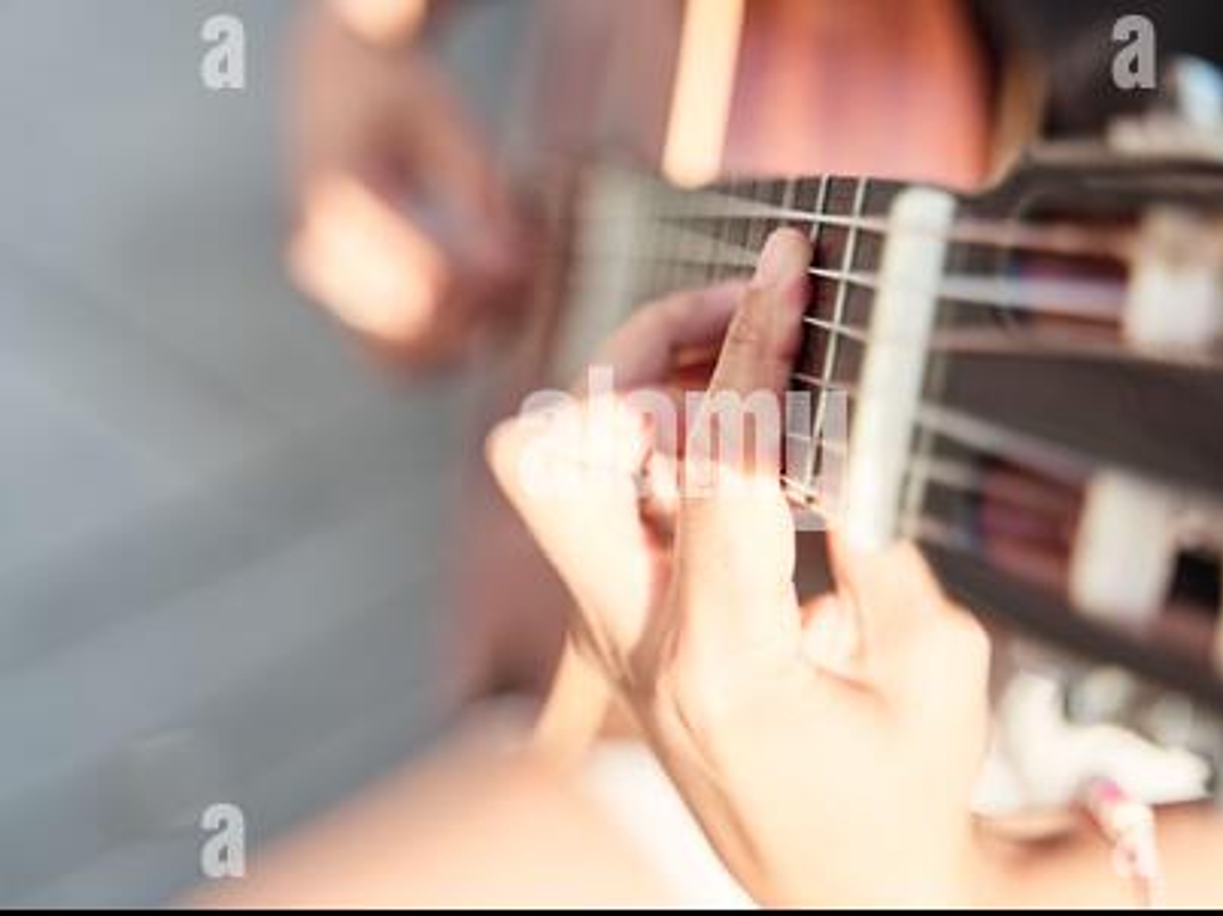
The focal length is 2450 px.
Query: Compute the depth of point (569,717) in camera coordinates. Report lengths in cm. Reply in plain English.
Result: Point (569,717) lies at roughly 50.5 centimetres from the camera.
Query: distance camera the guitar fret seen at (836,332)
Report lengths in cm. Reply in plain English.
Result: The camera sees the guitar fret seen at (836,332) at a depth of 40.3 centimetres.
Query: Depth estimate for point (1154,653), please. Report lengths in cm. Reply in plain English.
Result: In camera coordinates, point (1154,653) has a depth of 36.0 centimetres.
